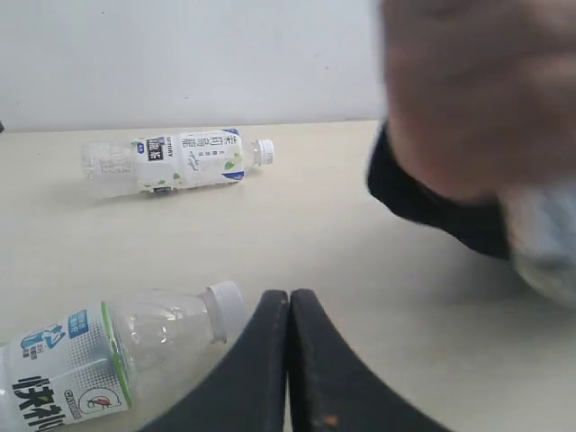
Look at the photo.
Prompt: In the wrist-mounted camera's picture, how far above or below the tool's aim does the bottle at pixel [104, 359] appear?
Response: 98 millimeters down

Prompt: I need to line up with the bottle at pixel [104, 359]. How far sideways?
Response: 102 millimeters left

Prompt: how far do I still have to push forward to be even with the bottle at pixel [104, 359]
Response: Approximately 104 millimeters

